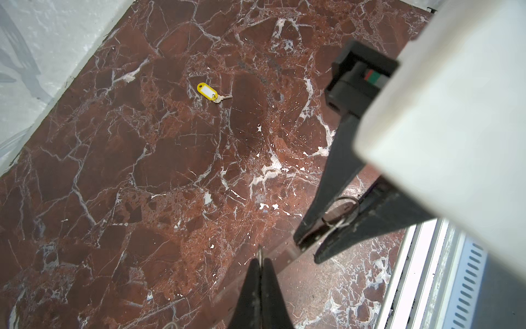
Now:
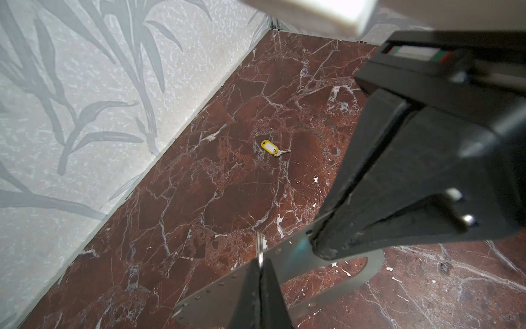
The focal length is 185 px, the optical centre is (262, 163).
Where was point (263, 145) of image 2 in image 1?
[199, 90]
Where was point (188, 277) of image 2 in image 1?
[125, 243]
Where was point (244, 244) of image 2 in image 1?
[187, 201]
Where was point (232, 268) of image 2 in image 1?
[175, 226]
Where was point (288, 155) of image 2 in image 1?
[229, 101]
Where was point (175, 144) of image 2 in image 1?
[75, 85]
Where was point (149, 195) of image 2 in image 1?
[49, 157]
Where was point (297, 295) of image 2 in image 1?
[243, 239]
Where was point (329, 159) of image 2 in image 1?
[272, 106]
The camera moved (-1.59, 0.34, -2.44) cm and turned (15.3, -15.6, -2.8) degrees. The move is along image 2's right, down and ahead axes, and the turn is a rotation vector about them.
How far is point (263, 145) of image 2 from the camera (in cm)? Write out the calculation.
Same point in image 1: (199, 90)
Lens distortion: small
With the camera's turn undone = (199, 90) rotated by (-15.3, 15.6, 2.8) degrees = (256, 144)
Disparity in x = 256 - 263 = -7 px, too small to triangulate
Estimated depth ≈ 44.4 cm
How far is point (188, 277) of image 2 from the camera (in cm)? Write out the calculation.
Same point in image 1: (125, 243)
Lens distortion: small, but non-square pixels can throw off triangulation
Estimated depth ≈ 35.7 cm
